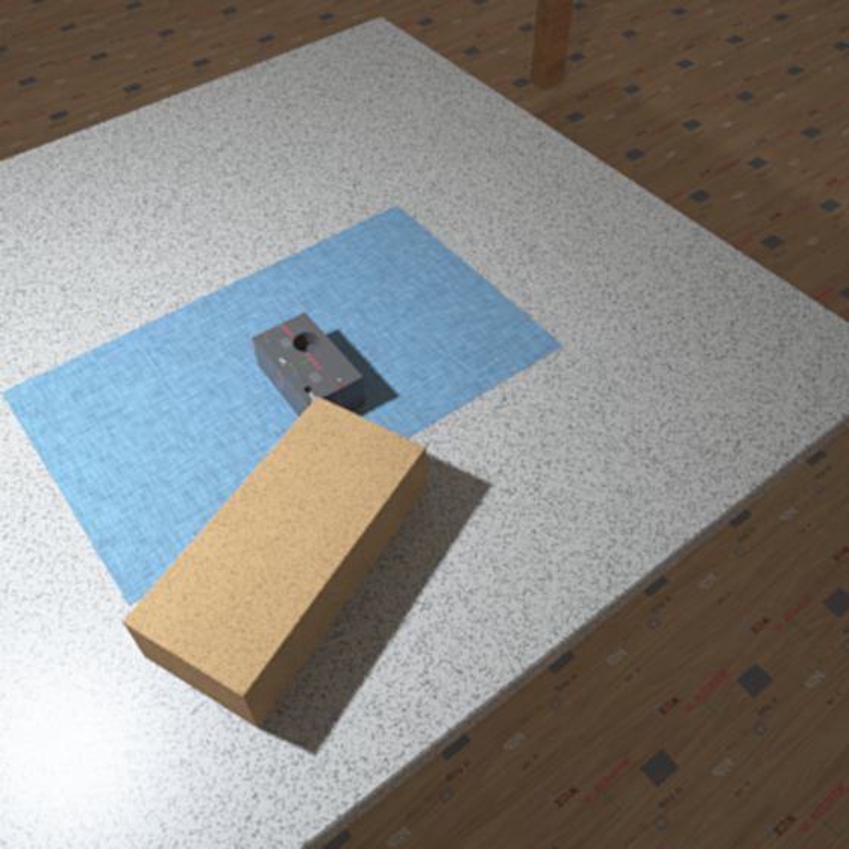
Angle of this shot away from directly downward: 38 degrees
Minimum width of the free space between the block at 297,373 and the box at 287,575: 0.012 meters
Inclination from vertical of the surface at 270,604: 90 degrees
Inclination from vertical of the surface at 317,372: 90 degrees
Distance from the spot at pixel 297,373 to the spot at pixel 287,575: 0.212 meters
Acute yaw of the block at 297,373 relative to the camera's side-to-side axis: 55 degrees
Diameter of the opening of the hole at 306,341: 0.025 meters
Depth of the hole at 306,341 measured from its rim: 0.016 meters
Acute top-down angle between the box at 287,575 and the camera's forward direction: 31 degrees
